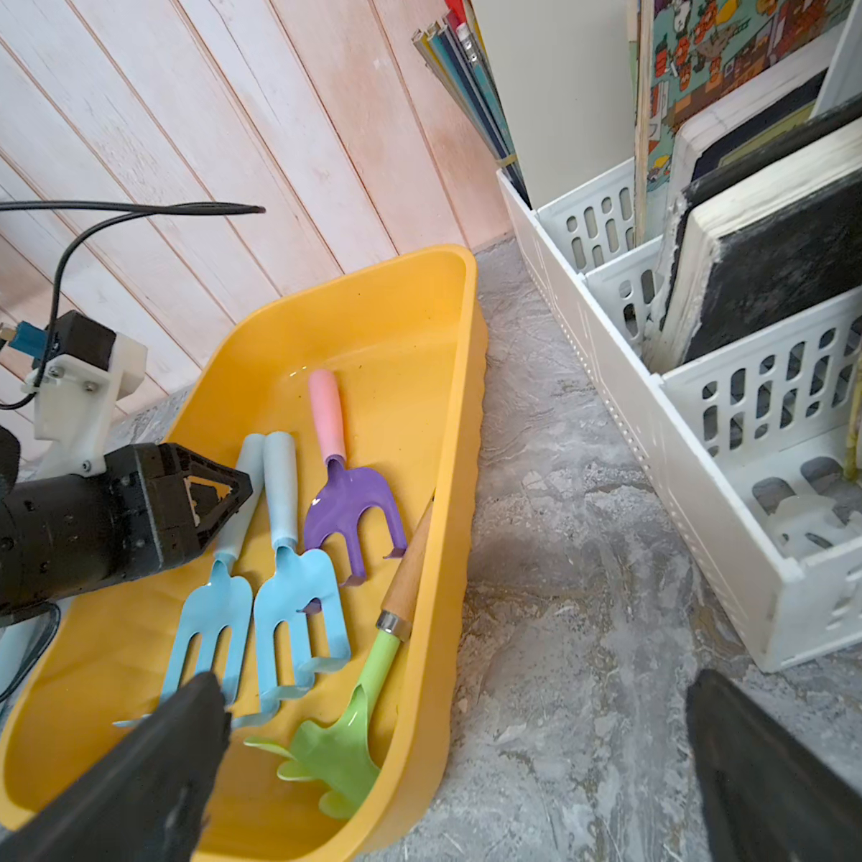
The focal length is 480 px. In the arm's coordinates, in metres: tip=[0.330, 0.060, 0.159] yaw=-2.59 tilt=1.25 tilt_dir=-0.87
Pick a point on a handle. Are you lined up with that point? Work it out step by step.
Handle: pixel (327, 411)
Going straight down, the gripper lands at: (615, 809)
Gap right in the image ~ -0.170 m
Gap up in the image ~ 0.245 m
Image right, in the arm's axes = (cos(yaw), sin(yaw)) = (cos(-2.59), sin(-2.59)) = (-0.852, -0.524)
Image up, in the arm's axes = (-sin(yaw), cos(yaw)) = (0.524, -0.852)
Move = gap right * image right + gap up * image up = -0.170 * (-0.852, -0.524) + 0.245 * (0.524, -0.852) = (0.273, -0.120) m
New position = tip + move = (0.330, 0.060) + (0.273, -0.120) = (0.603, -0.060) m
Distance to move = sqrt(0.273**2 + (-0.120)**2) = 0.298 m
Lined up (within 0.02 m)? 0.298 >= 0.02, so no
